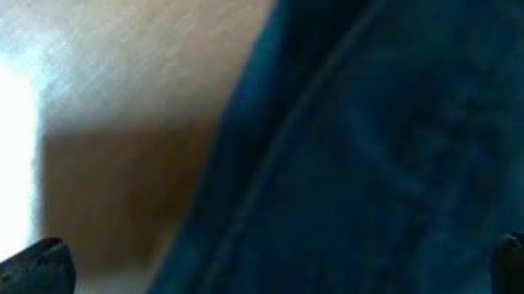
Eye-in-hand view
**Question:** In this picture, the blue cloth located at x=488, y=91 is left of the gripper or right?
**Answer:** Right

**Question:** To point my fingers straight at the blue cloth located at x=488, y=91, up or down in my image?
**Answer:** Up

**Question:** how far forward must the claw go to be level with the blue cloth located at x=488, y=91
Measure in meters.
**Answer:** 0.051 m

